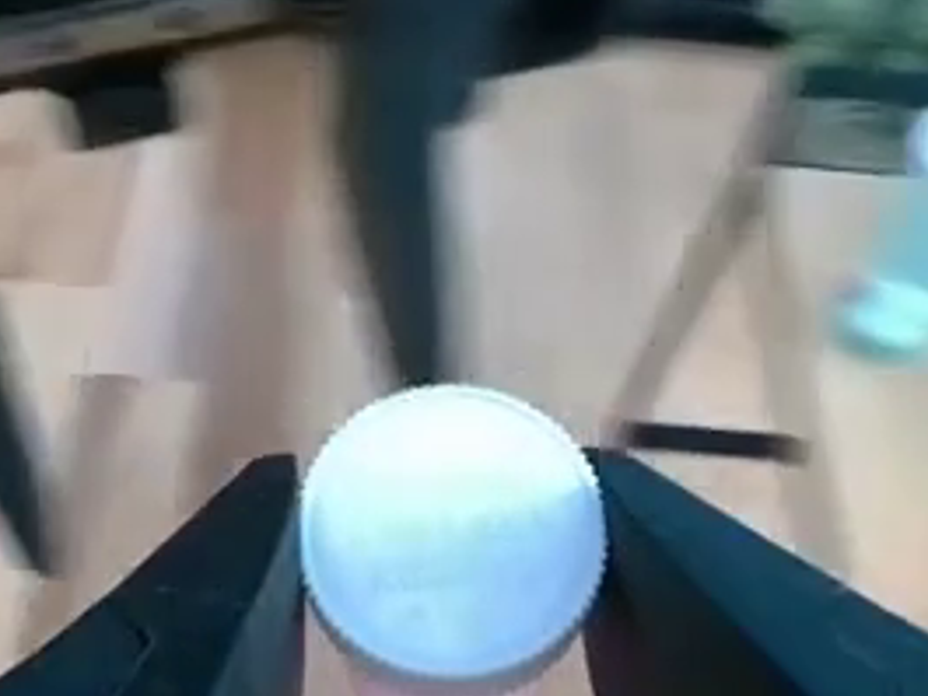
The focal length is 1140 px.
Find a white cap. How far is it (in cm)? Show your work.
Position in the image: (453, 515)
Endpoints: (453, 386), (453, 683)
Apparent size = 683 − 386 = 297 px
Real size ≈ 2.5 cm
Depth = focal length × real size ÷ apparent size = 1140 × 2.5 ÷ 297 = 9.6 cm
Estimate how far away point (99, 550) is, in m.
0.385
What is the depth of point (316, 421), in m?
0.418
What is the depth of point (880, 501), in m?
0.244
